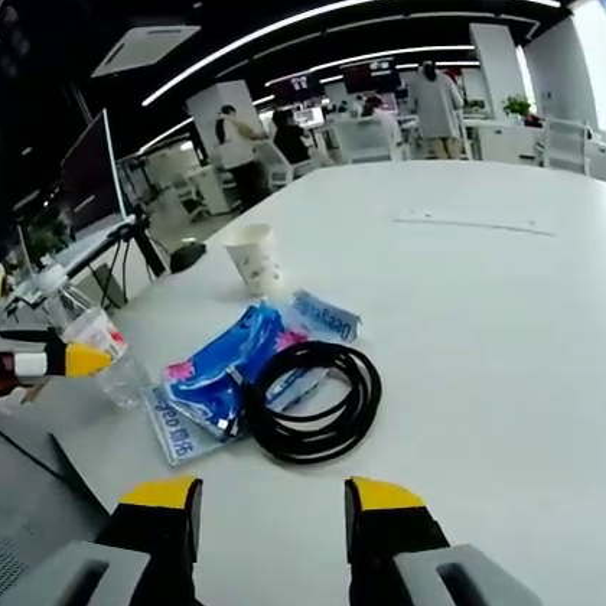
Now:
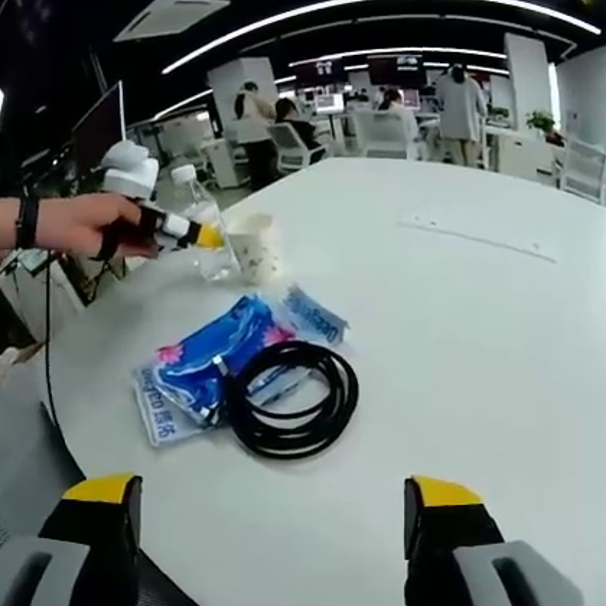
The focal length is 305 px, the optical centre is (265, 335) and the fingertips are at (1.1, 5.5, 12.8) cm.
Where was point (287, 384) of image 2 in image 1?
[306, 386]
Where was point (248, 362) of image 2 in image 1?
[263, 369]
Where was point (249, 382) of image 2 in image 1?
[266, 389]
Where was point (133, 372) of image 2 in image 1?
[143, 393]
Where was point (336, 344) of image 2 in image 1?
[351, 340]
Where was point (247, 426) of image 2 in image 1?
[269, 433]
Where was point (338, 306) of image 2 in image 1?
[346, 304]
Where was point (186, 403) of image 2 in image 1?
[203, 417]
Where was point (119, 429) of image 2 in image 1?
[134, 451]
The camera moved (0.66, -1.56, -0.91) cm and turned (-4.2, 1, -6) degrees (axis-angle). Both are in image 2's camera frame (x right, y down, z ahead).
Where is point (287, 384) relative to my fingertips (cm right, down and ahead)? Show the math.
In image 1: (306, 386)
Lens distortion: small
Corrected for the turn = (306, 386) rotated by (4.2, -1, 6) degrees = (296, 367)
Shift in y = 367 - 384 = -17 px
Pixels from centre = 367 - 335 = 32 px
Depth = (focal length * move down - pixels from centre * move ahead) / shift = (305 * (-1.56) - 32 * (-0.91)) / (-17) = (-475.8 - (-29.12)) / (-17) = -446.68 / (-17) = 26.3 cm
Right of the camera = (x - centre x) * depth / focal length = (287 - 265) * 26.3 / 305 = 1.9 cm
Down from the camera = (y - centre y) * depth / focal length = (384 - 335) * 26.3 / 305 = 4.2 cm
Offset = (right, down, depth) - fingertips = (1.9, 4.2, 26.3) - (1.1, 5.5, 12.8) = (0.8, -1.3, 13.5) cm
Would closing now pinch that exact spot? no
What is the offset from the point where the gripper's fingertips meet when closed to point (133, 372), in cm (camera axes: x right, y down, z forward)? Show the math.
In image 1: (143, 393)
Lens distortion: small
Corrected for the turn = (143, 393) rotated by (4.2, -1, 6) degrees = (134, 357)
Shift in y = 357 - 372 = -15 px
Pixels from centre = 357 - 335 = 22 px
Depth = (focal length * move down - pixels from centre * move ahead) / shift = (305 * (-1.56) - 22 * (-0.91)) / (-15) = (-475.8 - (-20.02)) / (-15) = -455.78 / (-15) = 30.4 cm
Right of the camera: about -14.2 cm
Down from the camera: about 4.0 cm
Offset = (right, down, depth) - fingertips = (-14.2, 4.0, 30.4) - (1.1, 5.5, 12.8) = (-15.3, -1.5, 17.6) cm
Would closing now pinch that exact spot? no
